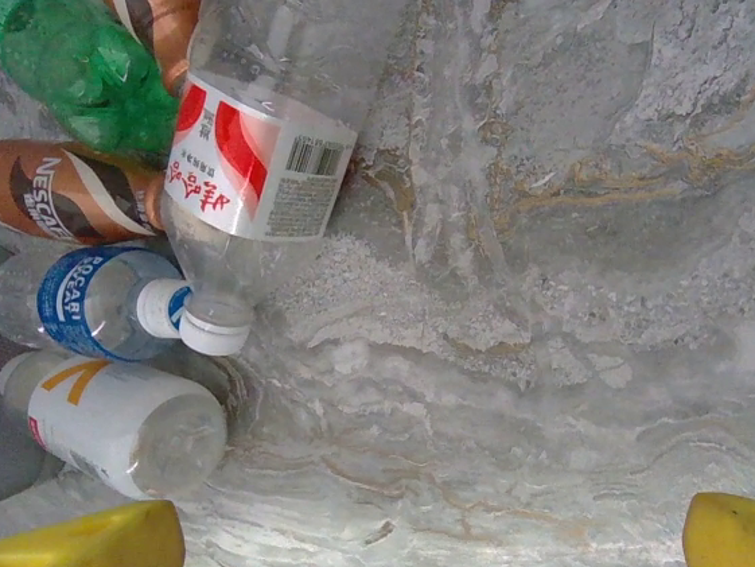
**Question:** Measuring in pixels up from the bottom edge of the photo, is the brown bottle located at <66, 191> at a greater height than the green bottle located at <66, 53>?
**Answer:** no

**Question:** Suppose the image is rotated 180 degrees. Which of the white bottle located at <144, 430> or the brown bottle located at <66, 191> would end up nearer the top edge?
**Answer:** the white bottle

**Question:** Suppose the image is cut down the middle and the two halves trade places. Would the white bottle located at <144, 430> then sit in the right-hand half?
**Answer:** yes

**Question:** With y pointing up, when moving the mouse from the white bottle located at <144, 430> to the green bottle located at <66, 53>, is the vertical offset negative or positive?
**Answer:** positive

